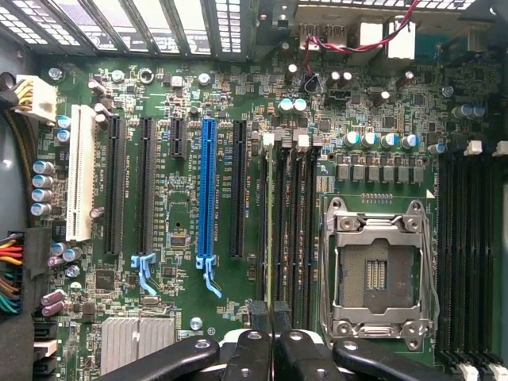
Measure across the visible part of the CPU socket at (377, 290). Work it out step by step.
Real size ≈ 8.4 cm
Opposite edges: (376, 338), (380, 213)
Apparent size = √((380 - 376)² + (338 - 213)²) = 125 px
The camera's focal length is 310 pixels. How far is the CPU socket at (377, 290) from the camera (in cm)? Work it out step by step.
Distance from the camera = focal length × real size / apparent size = 310 × 8.4 / 125 = 20.8 cm
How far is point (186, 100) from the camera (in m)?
0.21
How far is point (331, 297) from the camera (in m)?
0.21
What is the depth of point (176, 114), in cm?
21.3
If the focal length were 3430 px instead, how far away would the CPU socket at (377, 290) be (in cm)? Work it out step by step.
Distance from the camera = focal length × real size / apparent size = 3430 × 8.4 / 125 = 230.5 cm
